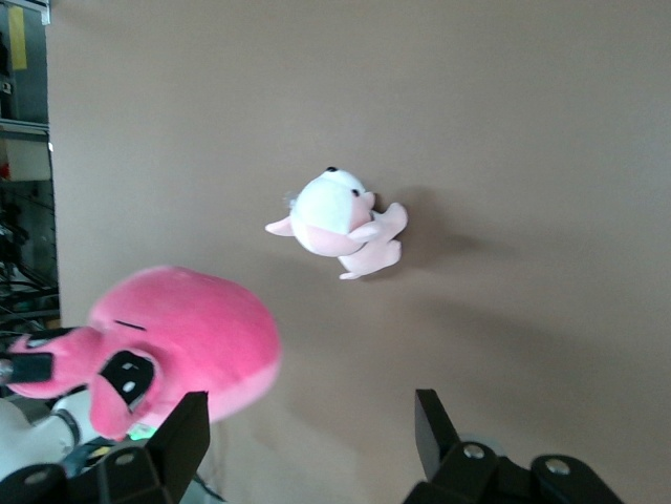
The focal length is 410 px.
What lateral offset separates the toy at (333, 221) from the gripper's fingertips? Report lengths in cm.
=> 0.9 to the right
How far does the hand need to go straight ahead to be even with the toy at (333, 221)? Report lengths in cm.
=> 33.8
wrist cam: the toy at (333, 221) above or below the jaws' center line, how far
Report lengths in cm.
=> 6.1 up
